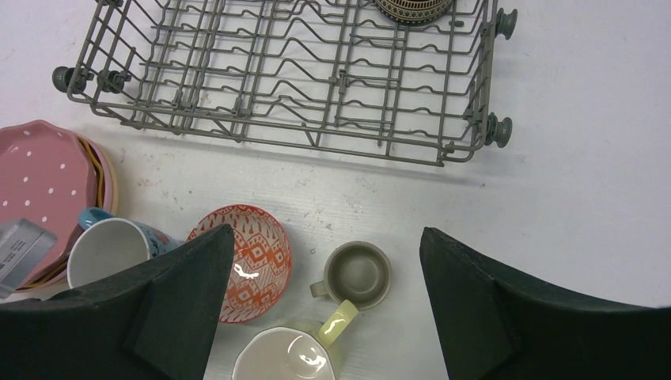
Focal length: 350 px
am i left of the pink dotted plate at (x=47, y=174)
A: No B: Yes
A
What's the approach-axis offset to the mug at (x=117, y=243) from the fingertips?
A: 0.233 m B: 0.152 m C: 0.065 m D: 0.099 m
D
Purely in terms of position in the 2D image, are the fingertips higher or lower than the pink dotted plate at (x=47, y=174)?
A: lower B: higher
A
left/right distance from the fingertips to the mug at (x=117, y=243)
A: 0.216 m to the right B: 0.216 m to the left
B
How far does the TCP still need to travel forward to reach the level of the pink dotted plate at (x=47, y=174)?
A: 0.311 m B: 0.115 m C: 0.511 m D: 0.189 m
D
